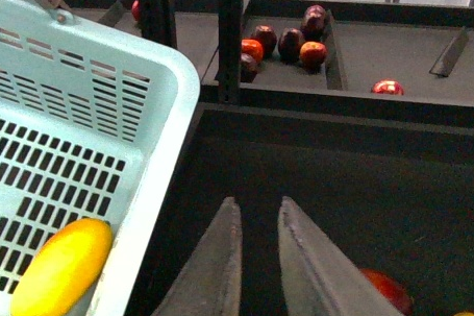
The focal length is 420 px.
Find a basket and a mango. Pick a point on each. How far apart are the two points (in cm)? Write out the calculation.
Basket: at (142, 84), depth ≈ 37.0 cm
Mango: at (61, 272), depth ≈ 37.8 cm
Gap in the image plane ≈ 18.7 cm
Depth gap = 37.8 − 37.0 = 0.8 cm
Total distance = √(gap in the image plane² + depth gap²) = √(18.7² + 0.8²) = 18.7 cm
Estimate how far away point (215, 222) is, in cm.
8.5
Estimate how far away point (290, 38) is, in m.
1.118
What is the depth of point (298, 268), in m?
0.077
